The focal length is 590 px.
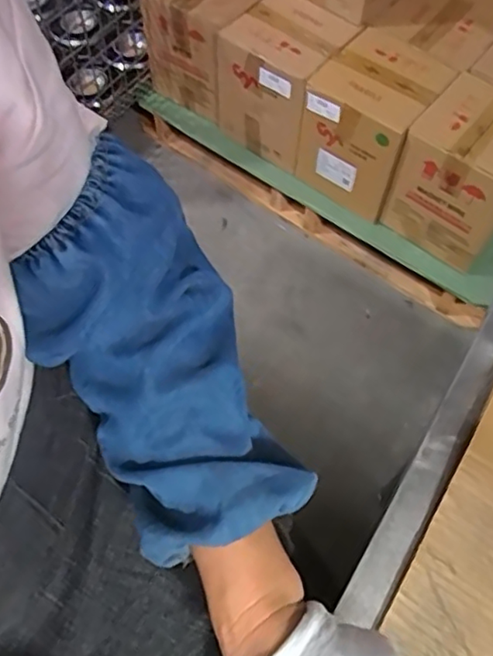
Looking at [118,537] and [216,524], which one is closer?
[216,524]

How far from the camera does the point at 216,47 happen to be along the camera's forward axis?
1151 millimetres

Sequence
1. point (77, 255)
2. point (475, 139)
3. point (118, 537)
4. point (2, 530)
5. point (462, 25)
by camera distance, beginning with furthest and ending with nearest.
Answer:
1. point (462, 25)
2. point (475, 139)
3. point (118, 537)
4. point (2, 530)
5. point (77, 255)

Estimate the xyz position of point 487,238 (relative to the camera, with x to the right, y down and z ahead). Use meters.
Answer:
(0.461, -0.171, 1.092)

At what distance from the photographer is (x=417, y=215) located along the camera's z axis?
1.155 meters

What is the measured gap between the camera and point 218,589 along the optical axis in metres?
0.315

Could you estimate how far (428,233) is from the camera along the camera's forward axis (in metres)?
1.171

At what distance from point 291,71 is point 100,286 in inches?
37.20

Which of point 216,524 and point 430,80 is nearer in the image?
point 216,524

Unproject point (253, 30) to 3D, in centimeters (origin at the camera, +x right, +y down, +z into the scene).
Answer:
(1.4, -59.8, 114.0)

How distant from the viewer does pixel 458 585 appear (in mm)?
408

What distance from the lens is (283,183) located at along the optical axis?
4.261 ft

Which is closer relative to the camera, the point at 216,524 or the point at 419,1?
the point at 216,524

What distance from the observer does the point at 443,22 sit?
46.81 inches

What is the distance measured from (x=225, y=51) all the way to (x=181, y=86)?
205mm

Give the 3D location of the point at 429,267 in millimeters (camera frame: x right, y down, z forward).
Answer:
(383, -127, 1202)

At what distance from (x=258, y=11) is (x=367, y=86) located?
29.0cm

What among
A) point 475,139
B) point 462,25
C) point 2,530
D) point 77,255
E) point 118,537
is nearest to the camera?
point 77,255

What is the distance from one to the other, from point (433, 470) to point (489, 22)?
108.1cm

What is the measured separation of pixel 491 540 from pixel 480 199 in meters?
0.770

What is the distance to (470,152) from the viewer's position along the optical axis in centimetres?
100.8

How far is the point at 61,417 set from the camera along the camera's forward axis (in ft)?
1.366

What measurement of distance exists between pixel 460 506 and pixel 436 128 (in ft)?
2.626
